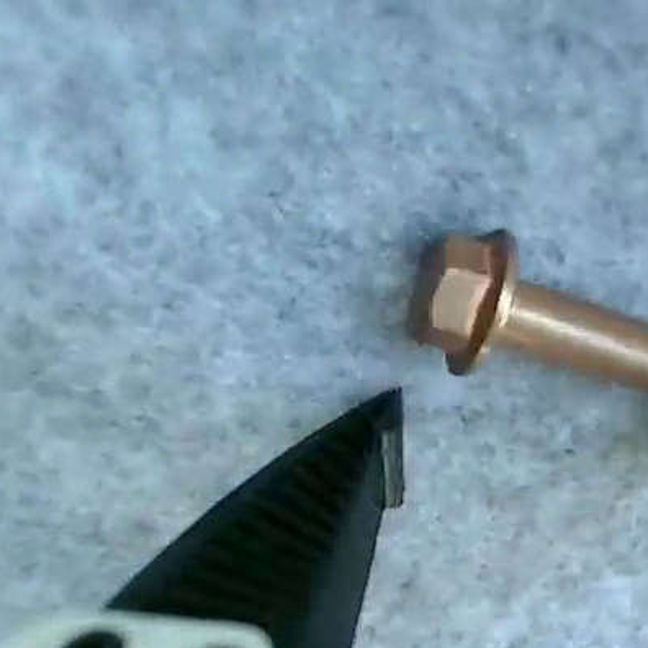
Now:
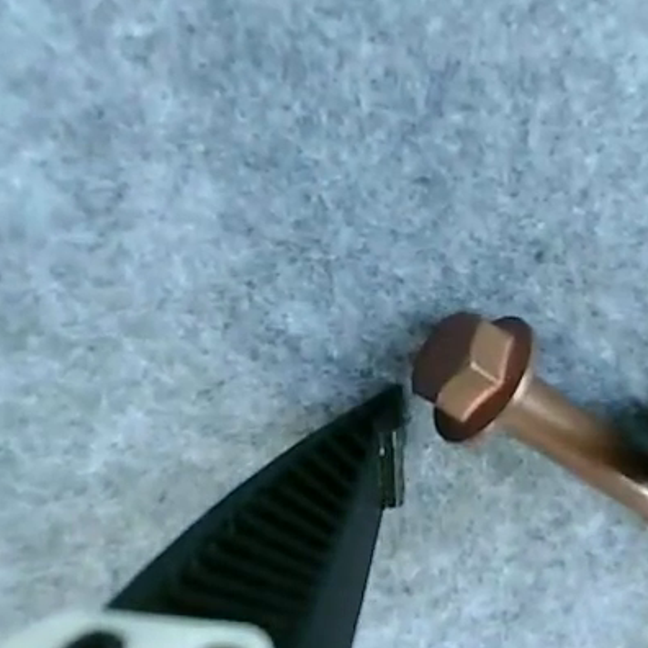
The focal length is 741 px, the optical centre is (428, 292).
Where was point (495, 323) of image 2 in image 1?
moved
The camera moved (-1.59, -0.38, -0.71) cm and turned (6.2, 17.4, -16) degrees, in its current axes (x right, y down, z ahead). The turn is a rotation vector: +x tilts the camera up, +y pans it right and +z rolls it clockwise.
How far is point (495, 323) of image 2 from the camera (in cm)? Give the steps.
In image 1: it moved, so can't triangulate
Estimated depth ~ 11.5 cm
